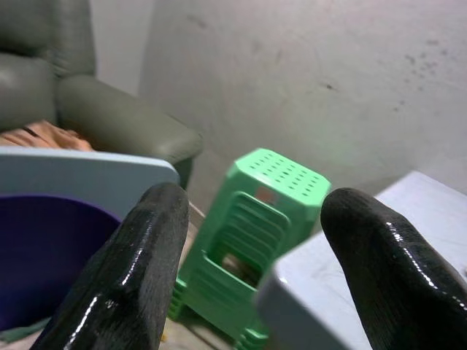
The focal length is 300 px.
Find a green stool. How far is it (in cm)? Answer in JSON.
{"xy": [266, 205], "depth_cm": 79.4}
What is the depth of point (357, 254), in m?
0.081
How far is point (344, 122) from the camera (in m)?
0.958
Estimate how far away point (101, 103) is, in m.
0.957
